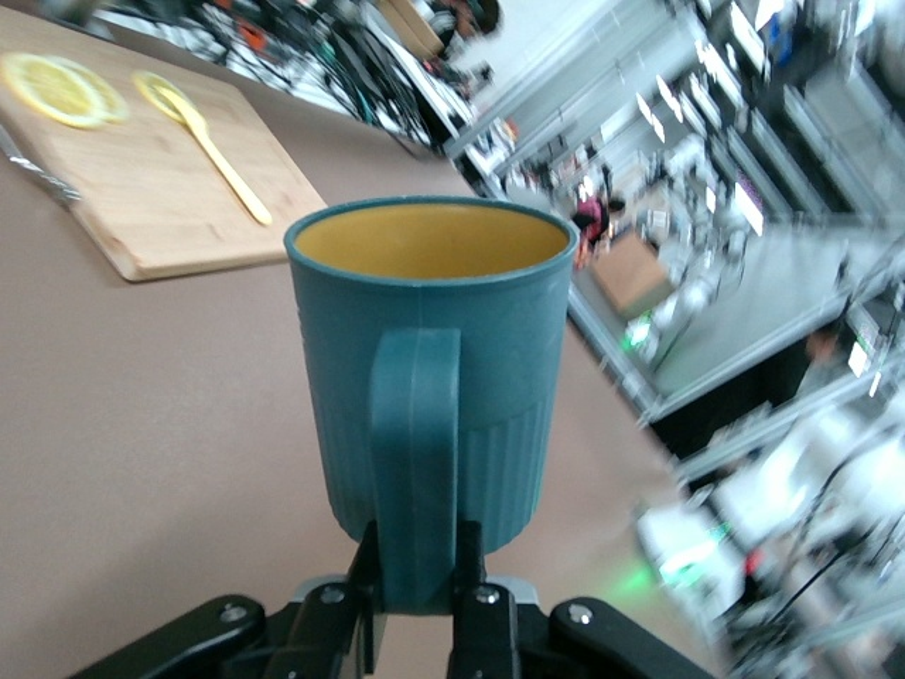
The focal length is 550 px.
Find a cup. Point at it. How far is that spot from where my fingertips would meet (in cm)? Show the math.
Where the fingertips would meet: at (422, 552), depth ≈ 16.4 cm
Cup: at (431, 384), depth ≈ 11.0 cm
Forward = object depth - fingertip depth = 11.0 - 16.4 = -5.4 cm
Right of the fingertips ≈ 0.5 cm
Down from the fingertips ≈ -5.5 cm
Straight-line distance = √(forward² + right² + down²) = √((-5.4)² + 0.5² + (-5.5)²) = 7.7 cm
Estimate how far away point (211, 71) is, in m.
0.661
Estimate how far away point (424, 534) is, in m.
0.122
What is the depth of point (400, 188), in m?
1.049
